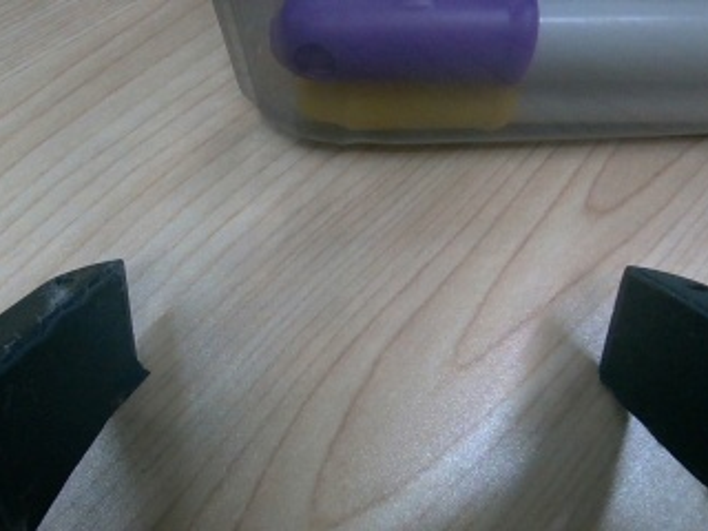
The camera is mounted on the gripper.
Checking: how far is point (125, 321) from the purple-capped marker seen at (408, 36) in cm? Just the number.
7
Depth-wise, point (125, 321) or point (12, 138): which comes first?
point (125, 321)
Now find how far point (529, 390) is from point (476, 100). I need it in cm. Just the number.
6
Tell me the distance from the viewpoint to the purple-capped marker seen at (408, 36). I need it in cm. Just the number.
9
Please compute the straight-line distance between point (51, 310) and point (12, 138). I need it in cm. Just the number.
8
If I'm looking through this camera, how far away is point (324, 215) in cm? Just the number.
11
Judging from the image, how far is point (324, 118) from point (324, 215) in cm? Just the number.
2
Tell me the distance from the viewpoint to point (529, 390). I need it in cm. Just the number.
10
